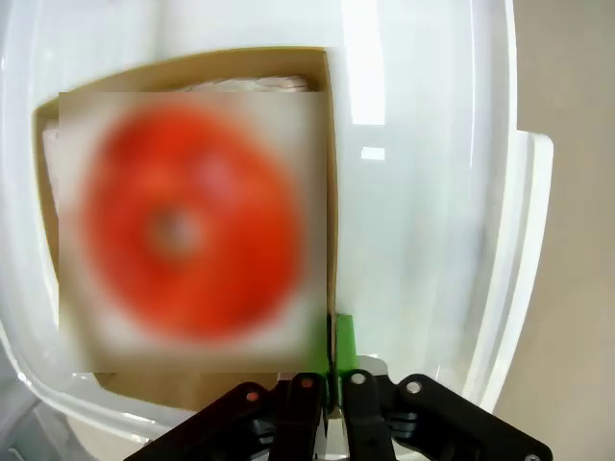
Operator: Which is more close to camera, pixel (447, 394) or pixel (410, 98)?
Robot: Pixel (447, 394)
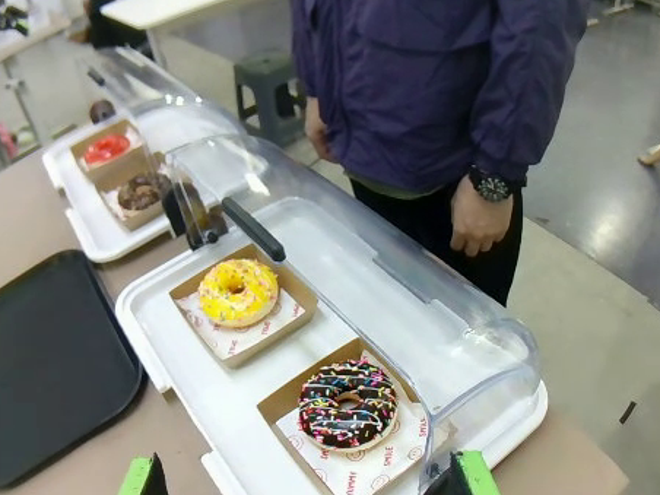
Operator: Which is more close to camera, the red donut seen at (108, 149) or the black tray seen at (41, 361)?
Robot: The black tray
